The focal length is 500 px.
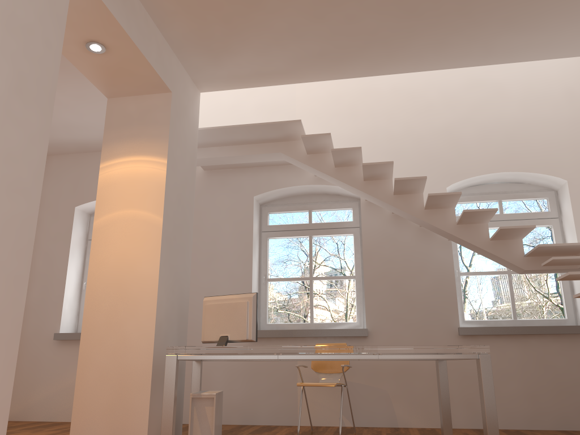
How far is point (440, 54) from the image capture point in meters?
4.67

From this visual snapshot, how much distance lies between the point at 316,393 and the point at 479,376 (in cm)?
236

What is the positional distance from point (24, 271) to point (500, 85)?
5572mm

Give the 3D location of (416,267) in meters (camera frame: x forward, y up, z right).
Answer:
(5.63, -0.56, 1.42)

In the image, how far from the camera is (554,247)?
444 cm

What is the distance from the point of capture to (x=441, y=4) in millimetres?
4022

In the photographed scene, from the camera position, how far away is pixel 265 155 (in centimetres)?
564

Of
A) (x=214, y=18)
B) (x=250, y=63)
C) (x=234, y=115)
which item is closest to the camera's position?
(x=214, y=18)

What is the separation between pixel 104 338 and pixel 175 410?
0.98 metres

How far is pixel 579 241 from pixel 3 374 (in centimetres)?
543

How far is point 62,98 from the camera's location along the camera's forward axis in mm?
5427

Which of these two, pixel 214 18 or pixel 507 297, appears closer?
pixel 214 18

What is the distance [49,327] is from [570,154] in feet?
21.3

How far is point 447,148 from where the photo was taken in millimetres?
5952

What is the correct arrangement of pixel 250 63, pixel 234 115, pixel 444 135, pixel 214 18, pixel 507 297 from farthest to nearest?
pixel 507 297 → pixel 234 115 → pixel 444 135 → pixel 250 63 → pixel 214 18

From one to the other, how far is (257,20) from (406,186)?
82.8 inches

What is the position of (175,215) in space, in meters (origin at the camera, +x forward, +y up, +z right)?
(4.47, 0.02, -1.02)

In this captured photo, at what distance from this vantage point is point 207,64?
15.8ft

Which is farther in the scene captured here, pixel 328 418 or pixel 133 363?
pixel 328 418

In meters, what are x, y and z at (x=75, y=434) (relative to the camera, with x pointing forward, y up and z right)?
(3.82, -1.65, -1.63)

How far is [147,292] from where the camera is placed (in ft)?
13.3

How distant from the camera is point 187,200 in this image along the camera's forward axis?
477cm

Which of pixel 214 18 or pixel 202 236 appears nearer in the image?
pixel 214 18
